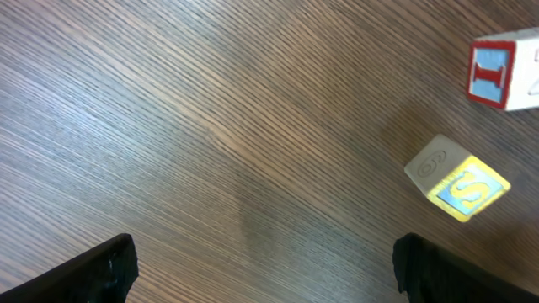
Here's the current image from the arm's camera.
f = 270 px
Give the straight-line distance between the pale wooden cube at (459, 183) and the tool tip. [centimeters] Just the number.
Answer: 10.4
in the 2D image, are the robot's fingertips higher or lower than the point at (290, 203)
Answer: lower
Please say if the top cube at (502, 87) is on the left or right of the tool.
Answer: right
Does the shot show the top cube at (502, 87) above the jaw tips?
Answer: yes
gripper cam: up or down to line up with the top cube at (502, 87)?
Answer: up
